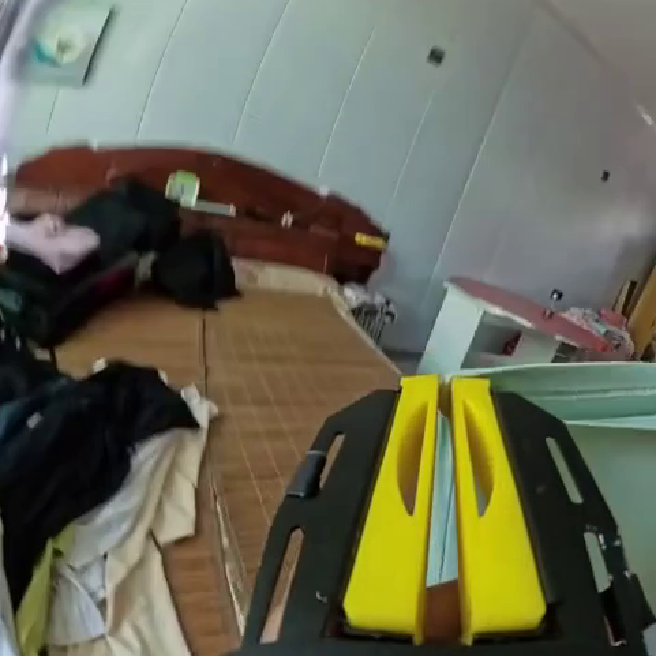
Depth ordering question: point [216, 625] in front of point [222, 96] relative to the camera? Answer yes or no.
yes
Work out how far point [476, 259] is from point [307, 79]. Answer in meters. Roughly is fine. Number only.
1.8
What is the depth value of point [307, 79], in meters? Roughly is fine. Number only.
2.0
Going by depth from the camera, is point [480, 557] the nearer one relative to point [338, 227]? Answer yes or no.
yes
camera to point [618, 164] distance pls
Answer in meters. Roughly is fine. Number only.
2.8
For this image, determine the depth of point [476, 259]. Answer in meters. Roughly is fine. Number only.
2.8
